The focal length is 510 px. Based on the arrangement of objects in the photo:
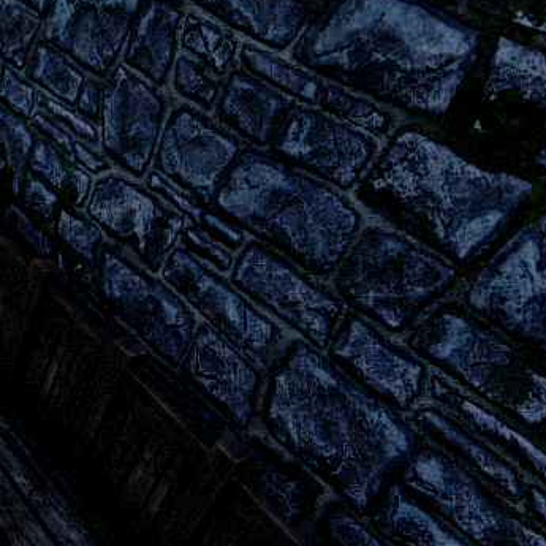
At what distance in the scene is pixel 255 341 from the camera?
2.92m

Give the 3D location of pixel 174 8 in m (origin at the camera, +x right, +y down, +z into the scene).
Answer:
(-0.61, -1.56, 3.26)

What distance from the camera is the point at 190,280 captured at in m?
3.17

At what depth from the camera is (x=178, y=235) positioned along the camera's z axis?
3230 mm

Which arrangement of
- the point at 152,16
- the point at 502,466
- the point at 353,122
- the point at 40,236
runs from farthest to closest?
the point at 40,236 → the point at 152,16 → the point at 353,122 → the point at 502,466

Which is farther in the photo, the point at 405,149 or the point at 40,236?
the point at 40,236

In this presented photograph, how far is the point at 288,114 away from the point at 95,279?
1.80 metres

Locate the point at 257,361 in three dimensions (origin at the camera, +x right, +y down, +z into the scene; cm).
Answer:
(-10, 53, 292)

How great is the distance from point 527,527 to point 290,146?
216 cm

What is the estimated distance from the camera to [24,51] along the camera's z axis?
4.02 metres

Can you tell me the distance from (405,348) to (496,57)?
4.25ft

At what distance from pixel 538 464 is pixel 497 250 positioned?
937 mm

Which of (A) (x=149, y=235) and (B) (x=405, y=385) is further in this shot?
(A) (x=149, y=235)

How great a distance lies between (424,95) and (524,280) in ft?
3.09

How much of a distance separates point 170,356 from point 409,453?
1.60m

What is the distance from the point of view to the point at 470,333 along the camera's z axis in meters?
2.36

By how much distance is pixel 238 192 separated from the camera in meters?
3.00

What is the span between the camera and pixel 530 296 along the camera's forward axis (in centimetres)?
225

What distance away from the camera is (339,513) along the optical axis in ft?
8.64

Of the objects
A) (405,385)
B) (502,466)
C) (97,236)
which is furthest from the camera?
(97,236)

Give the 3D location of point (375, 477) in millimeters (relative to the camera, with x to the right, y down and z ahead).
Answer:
(524, 1062, 2544)

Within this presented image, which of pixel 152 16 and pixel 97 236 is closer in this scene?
pixel 152 16

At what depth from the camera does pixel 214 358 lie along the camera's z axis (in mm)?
3072
